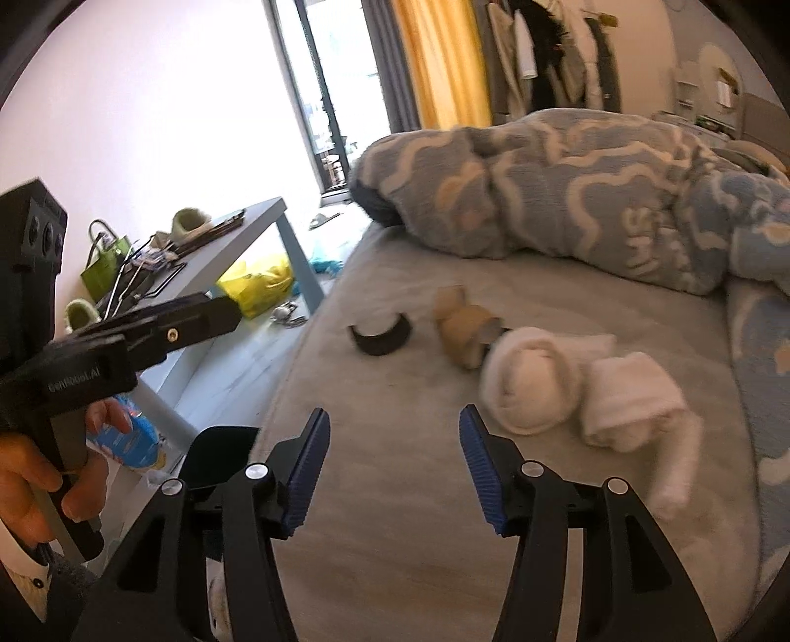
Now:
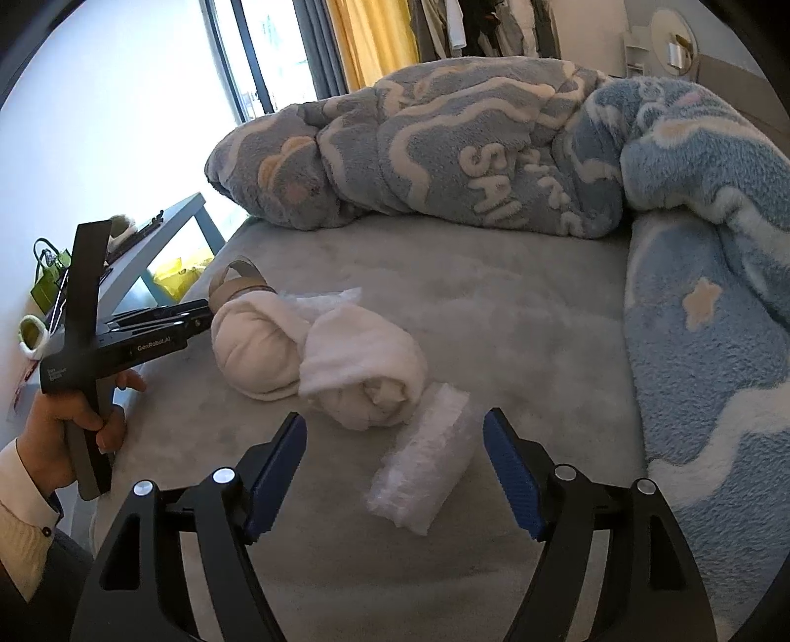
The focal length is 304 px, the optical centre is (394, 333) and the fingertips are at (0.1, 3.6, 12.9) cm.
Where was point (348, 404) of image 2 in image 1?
[641, 430]
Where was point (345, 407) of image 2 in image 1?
[640, 433]
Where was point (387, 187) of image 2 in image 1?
[562, 232]
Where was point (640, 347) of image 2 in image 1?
[749, 387]
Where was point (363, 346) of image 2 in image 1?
[662, 386]
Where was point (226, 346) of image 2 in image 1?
[529, 384]
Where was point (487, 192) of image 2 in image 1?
[639, 251]
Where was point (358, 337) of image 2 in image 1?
[656, 379]
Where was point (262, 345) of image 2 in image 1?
[551, 381]
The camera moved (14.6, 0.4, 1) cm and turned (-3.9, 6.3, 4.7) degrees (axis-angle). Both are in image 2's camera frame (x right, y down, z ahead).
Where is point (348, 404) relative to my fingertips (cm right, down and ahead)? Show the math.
Same point in image 1: (641, 430)
Lens distortion: too large to triangulate
Estimated depth ≈ 12.7 cm
Right of the camera ≈ -2.0 cm
Down from the camera ≈ 3.1 cm
From the fingertips = (right, down, depth) - fingertips = (-2.0, 3.1, 12.7) - (0.1, 3.6, 12.9) = (-2.1, -0.5, -0.2) cm
Between the fingers? maybe
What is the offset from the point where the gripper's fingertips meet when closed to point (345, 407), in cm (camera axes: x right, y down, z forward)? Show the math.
Same point in image 1: (640, 433)
Lens distortion: too large to triangulate
Estimated depth ≈ 12.8 cm
Right of the camera = (x - centre x) · depth / focal length = (345 - 394) · 12.8 / 304 = -2.1 cm
Down from the camera = (y - centre y) · depth / focal length = (407 - 333) · 12.8 / 304 = 3.1 cm
From the fingertips = (right, down, depth) - fingertips = (-2.1, 3.1, 12.8) - (0.1, 3.6, 12.9) = (-2.2, -0.5, -0.1) cm
Between the fingers? maybe
